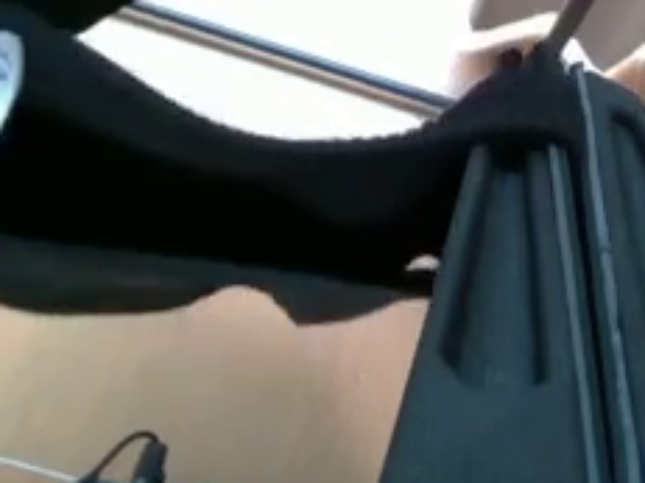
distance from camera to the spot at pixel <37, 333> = 1.30 m
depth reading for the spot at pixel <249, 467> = 1.28 m
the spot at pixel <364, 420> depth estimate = 1.29 m
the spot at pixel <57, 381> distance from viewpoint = 1.30 m
